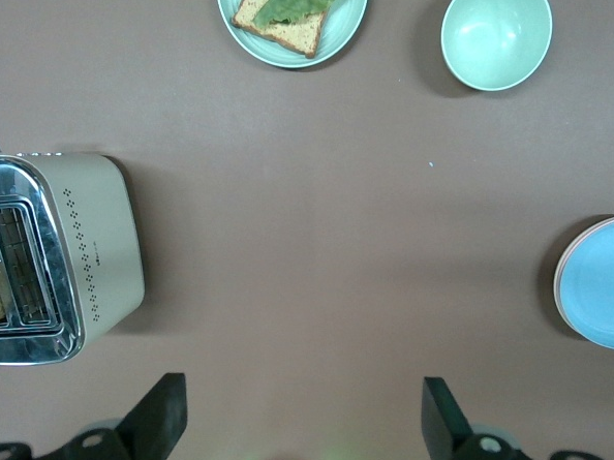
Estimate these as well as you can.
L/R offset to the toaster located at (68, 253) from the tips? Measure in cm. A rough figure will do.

left 29 centimetres

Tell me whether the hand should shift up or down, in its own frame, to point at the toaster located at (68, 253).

up

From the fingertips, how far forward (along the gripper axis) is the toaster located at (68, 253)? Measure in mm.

295 millimetres

